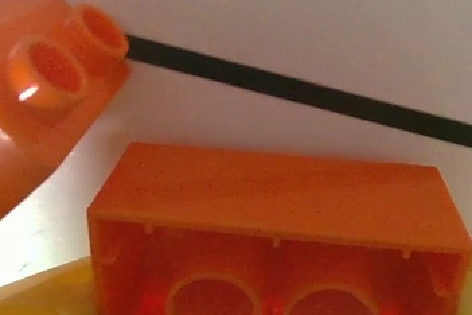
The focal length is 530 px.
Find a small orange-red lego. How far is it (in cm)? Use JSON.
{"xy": [261, 275], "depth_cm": 7.5}
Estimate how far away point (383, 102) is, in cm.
8.3
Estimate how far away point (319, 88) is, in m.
0.08
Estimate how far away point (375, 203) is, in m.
0.07
